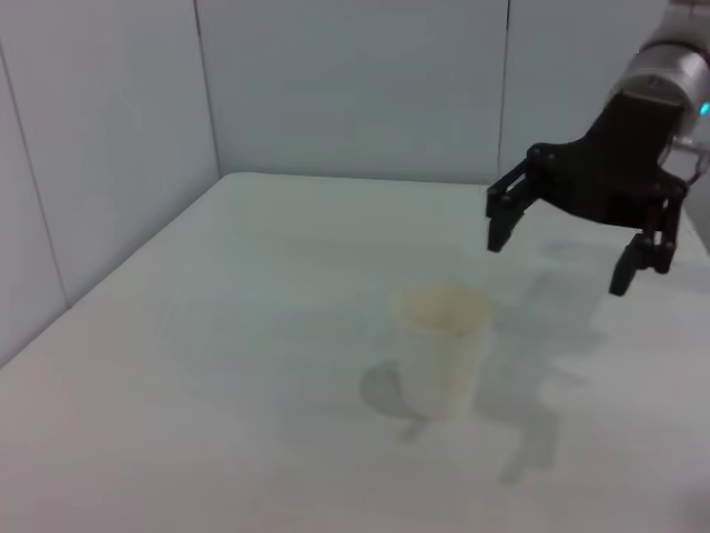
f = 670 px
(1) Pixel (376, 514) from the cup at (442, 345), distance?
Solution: 110 mm
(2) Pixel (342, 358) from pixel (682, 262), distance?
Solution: 372 mm
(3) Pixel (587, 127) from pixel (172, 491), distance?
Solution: 634 mm
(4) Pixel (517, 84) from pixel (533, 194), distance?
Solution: 419 mm
